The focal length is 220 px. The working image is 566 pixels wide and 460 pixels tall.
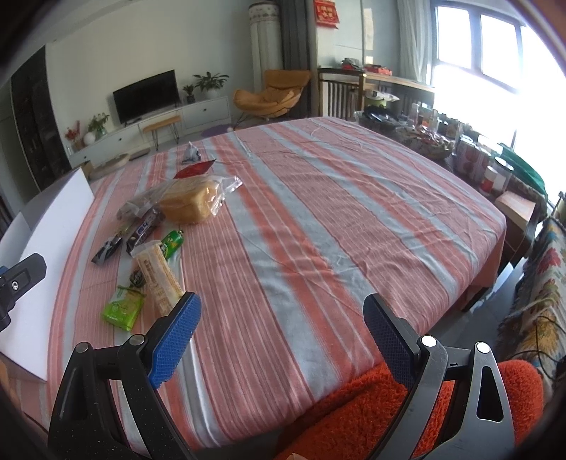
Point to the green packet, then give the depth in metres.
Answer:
(122, 308), 0.195 metres

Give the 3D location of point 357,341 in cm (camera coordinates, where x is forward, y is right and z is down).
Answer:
(17.5, 7.1, 9.8)

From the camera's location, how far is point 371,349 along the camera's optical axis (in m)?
0.168

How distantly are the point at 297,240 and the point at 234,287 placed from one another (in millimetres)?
99

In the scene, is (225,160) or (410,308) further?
(225,160)

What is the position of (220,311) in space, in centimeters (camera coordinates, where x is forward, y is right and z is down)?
(20.8, -6.1, 7.8)

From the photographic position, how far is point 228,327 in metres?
0.195

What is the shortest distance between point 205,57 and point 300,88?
1359mm

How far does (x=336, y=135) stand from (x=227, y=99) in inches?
98.16

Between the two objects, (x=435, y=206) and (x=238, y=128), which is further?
(x=238, y=128)

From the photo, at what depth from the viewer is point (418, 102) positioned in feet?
6.934

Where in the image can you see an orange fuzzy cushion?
(371,414)

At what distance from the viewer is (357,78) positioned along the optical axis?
73.29 inches

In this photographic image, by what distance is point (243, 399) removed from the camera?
0.143 meters

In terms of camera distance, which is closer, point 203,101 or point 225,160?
point 225,160

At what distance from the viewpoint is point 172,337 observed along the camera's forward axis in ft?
0.242

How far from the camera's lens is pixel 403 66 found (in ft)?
6.833

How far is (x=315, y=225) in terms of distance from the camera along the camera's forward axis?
0.296m

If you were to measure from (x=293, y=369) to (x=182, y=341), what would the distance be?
0.119 metres
